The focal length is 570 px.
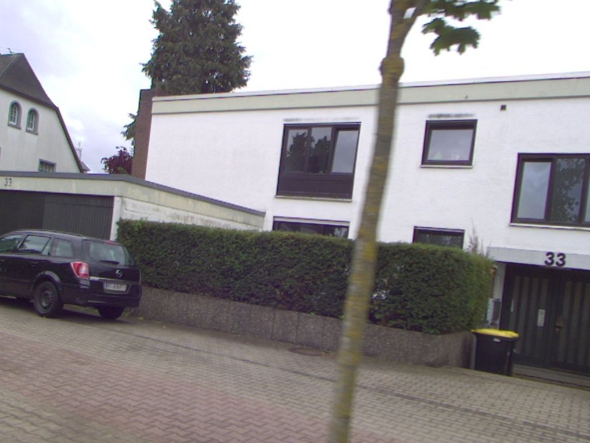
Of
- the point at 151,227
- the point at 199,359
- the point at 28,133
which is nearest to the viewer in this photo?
the point at 199,359

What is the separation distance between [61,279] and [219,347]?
3051 millimetres

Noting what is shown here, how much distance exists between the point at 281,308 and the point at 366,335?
8.08m

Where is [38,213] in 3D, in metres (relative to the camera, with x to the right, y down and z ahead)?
(-6.38, -0.21, 13.88)

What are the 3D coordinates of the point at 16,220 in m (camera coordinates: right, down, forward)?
(-7.07, -0.04, 14.14)

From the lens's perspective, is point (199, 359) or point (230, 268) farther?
point (230, 268)

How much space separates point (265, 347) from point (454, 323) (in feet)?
10.2

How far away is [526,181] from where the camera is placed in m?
16.0

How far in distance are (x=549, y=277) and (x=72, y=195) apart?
11.6 meters

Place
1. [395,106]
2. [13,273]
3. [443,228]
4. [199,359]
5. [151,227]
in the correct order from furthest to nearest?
[443,228] > [151,227] > [13,273] > [199,359] > [395,106]

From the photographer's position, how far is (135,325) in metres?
10.2

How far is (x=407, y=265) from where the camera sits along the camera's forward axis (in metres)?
9.37

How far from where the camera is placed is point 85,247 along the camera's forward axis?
31.6 feet

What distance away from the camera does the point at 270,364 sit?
7856 millimetres

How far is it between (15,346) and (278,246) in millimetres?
4886

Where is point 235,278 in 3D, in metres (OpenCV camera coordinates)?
(-1.15, 1.06, 10.91)

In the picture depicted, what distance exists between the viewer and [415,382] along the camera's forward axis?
766 cm

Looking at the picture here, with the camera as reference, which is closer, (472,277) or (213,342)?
(213,342)

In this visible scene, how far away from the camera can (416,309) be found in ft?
30.2

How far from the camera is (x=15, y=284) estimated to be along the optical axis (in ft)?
32.7

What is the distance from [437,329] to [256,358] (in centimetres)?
296

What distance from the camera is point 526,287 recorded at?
14432 mm

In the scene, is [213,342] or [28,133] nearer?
[213,342]
